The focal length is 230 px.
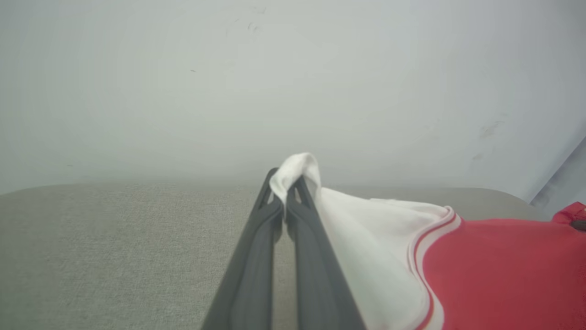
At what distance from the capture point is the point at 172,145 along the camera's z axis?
1.611 ft

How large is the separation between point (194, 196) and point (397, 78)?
50.4 centimetres

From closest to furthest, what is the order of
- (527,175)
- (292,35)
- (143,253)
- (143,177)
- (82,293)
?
1. (82,293)
2. (143,253)
3. (292,35)
4. (143,177)
5. (527,175)

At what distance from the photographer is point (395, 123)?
1.915ft

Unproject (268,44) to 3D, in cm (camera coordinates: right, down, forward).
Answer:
(-4.3, -22.1, 43.5)

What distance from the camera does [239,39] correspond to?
0.42 m

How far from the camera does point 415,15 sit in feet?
1.52

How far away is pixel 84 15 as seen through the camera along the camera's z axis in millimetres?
354

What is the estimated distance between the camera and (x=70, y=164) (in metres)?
0.47

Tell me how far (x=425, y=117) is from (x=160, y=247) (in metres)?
0.65

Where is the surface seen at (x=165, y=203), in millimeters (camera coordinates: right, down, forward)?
(-190, 70, 337)

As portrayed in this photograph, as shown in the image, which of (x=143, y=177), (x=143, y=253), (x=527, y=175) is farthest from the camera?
(x=527, y=175)

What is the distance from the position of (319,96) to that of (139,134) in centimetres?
39.6

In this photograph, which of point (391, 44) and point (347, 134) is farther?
point (347, 134)

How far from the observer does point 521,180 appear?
834 millimetres

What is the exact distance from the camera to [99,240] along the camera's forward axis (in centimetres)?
26.0

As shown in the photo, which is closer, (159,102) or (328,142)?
(159,102)

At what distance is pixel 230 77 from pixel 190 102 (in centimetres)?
9.9

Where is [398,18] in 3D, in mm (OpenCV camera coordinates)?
(228, -293, 460)

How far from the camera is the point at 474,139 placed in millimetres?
671

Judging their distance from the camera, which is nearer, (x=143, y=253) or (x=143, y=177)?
(x=143, y=253)

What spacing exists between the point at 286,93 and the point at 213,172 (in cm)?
25.7

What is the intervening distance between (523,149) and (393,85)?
629 mm
